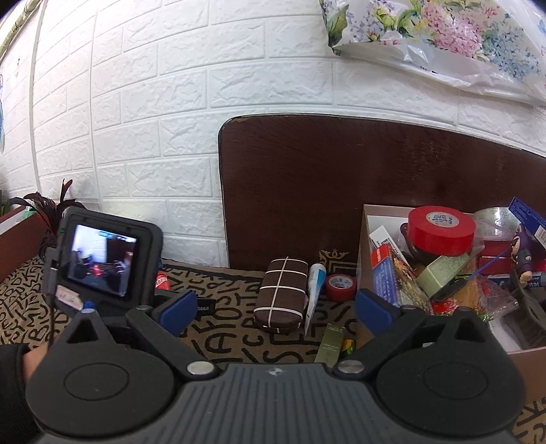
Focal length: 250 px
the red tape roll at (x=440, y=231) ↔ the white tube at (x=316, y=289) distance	0.172 m
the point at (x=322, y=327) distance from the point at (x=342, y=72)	0.345 m
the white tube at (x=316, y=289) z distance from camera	0.317 m
